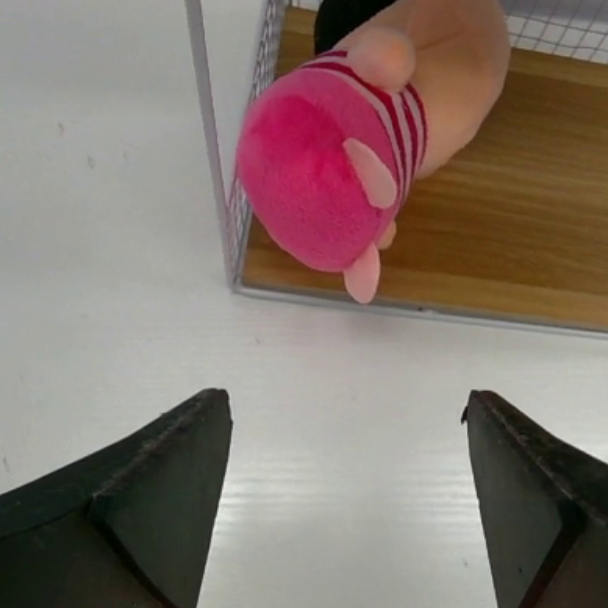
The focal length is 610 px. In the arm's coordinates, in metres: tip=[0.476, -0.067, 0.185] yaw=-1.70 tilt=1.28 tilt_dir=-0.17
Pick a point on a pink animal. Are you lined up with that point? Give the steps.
Pink animal: pixel (372, 114)
Where the gripper would land if lowered vertically: (318, 492)
Offset right in the image ≈ 0.012 m
Offset up in the image ≈ 0.128 m
Image right, in the arm's axes = (cos(yaw), sin(yaw)) = (cos(-1.70), sin(-1.70)) = (-0.129, -0.992)
Image up, in the arm's axes = (-sin(yaw), cos(yaw)) = (0.992, -0.129)
Move = offset right * image right + offset up * image up = 0.012 * (-0.129, -0.992) + 0.128 * (0.992, -0.129) = (0.125, -0.028) m
Target = tip + move = (0.476, -0.067) + (0.125, -0.028) = (0.601, -0.095) m
Distance to move = sqrt(0.125^2 + (-0.028)^2) = 0.128 m
Lined up (within 0.02 m)? 0.128 >= 0.02, so no
